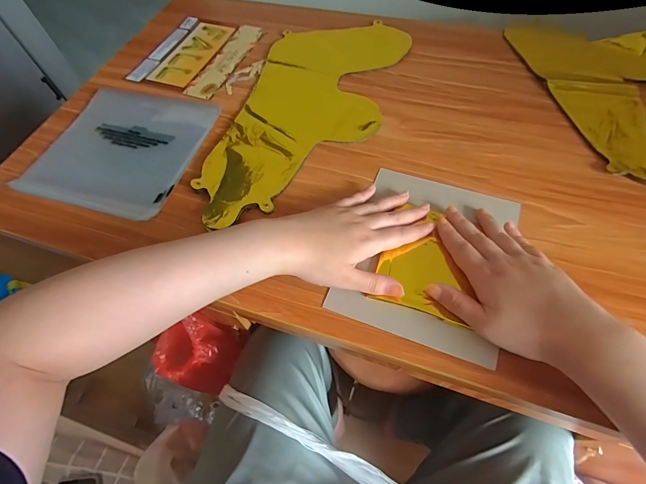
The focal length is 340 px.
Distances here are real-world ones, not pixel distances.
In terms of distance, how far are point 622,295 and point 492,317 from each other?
0.152m

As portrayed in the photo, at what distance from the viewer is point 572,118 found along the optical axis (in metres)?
0.443

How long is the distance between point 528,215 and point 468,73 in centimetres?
24.6

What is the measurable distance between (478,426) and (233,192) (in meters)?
0.480

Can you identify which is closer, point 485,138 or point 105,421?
point 485,138

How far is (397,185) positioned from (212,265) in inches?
9.33

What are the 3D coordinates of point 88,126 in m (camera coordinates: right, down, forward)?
(-0.330, -0.162, 0.483)

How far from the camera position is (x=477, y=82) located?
0.488 m

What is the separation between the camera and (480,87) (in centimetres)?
48.2

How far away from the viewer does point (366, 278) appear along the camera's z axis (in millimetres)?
325

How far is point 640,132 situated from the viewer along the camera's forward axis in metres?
0.413

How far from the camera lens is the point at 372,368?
591mm

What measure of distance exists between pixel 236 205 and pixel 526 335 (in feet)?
1.028

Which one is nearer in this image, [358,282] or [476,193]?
[358,282]

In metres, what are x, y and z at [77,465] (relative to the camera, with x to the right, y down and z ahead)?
(-0.399, 0.363, 0.556)

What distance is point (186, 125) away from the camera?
1.549 feet

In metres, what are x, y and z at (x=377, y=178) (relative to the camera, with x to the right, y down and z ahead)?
(0.066, -0.077, 0.415)

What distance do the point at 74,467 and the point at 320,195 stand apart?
1.952 ft

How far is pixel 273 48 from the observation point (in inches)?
21.67

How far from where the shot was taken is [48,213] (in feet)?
1.312

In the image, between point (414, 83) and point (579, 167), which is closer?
point (579, 167)

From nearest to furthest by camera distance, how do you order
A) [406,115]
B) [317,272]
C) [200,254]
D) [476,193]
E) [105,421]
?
[200,254] → [317,272] → [476,193] → [406,115] → [105,421]

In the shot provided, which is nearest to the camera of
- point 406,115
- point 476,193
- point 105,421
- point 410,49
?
point 476,193
